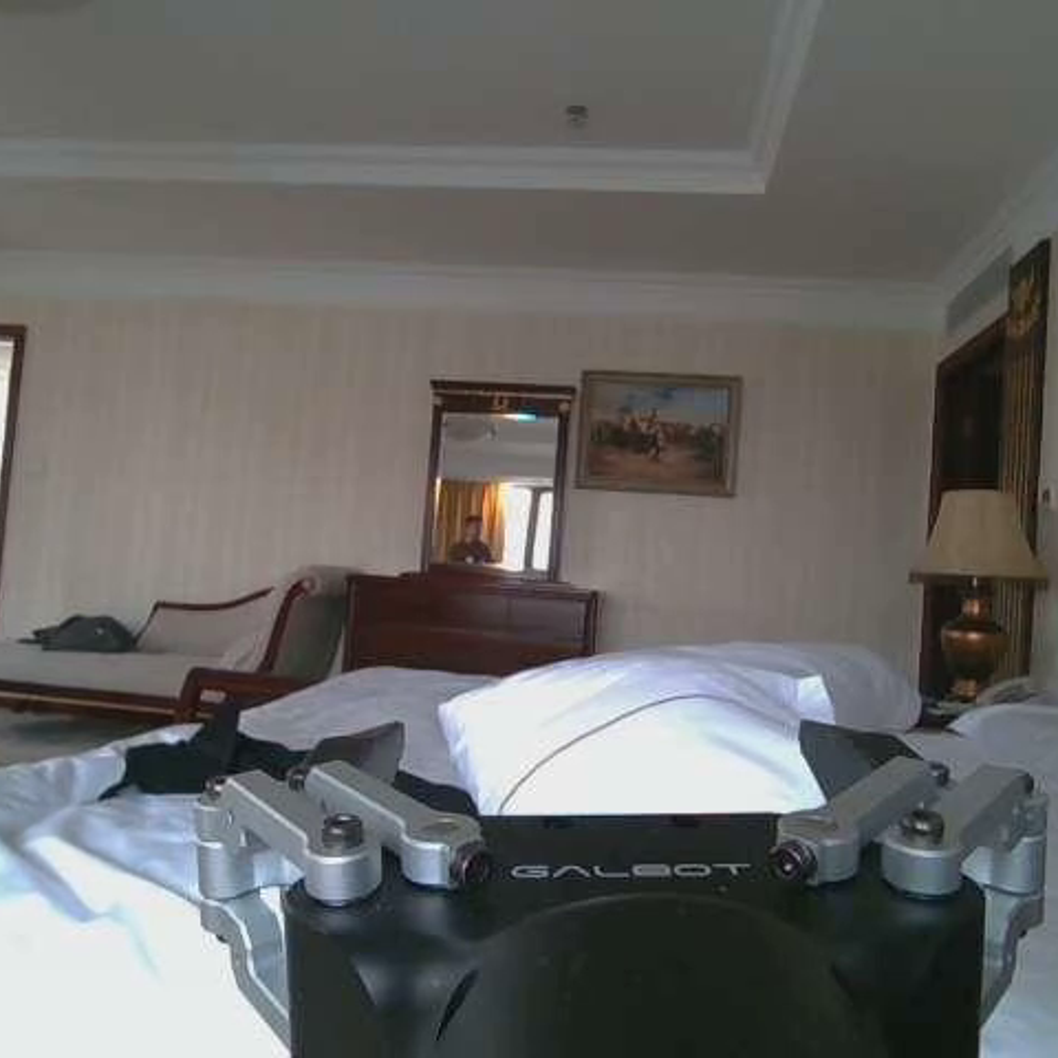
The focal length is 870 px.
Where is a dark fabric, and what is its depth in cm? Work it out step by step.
Position in the image: (80, 633)
Edge pixels: (34, 633), (131, 633)
Span in pixels = 131 - 34 = 97 px
Actual span ≈ 44.6 cm
Distance from the camera = focal length · actual span / span in pixels = 870 · 44.6 / 97 = 400.0 cm
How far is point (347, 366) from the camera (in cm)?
433.4
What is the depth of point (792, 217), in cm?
346.8
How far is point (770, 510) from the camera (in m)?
4.111
